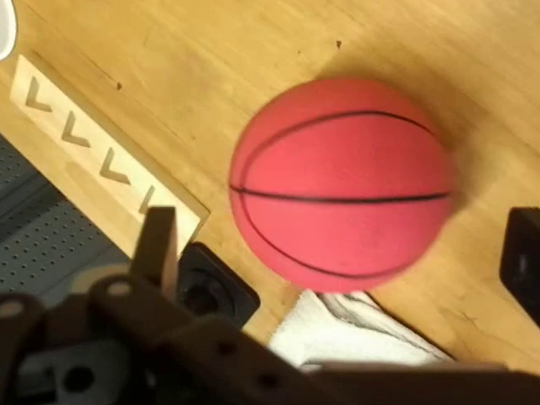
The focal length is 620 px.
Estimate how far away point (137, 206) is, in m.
0.51
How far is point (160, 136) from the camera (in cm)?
47.8
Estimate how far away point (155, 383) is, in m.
0.10
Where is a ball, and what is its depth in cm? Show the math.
Location: (341, 166)
Edge pixels: (290, 90), (387, 278)
Size in pixels = sqrt((387 - 290)**2 + (278 - 90)**2) = 212 px
Real size ~ 10.8 cm
Depth = focal length * real size / size in pixels = 620 * 10.8 / 212 = 31.6 cm
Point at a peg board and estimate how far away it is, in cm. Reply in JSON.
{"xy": [80, 130], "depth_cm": 51.7}
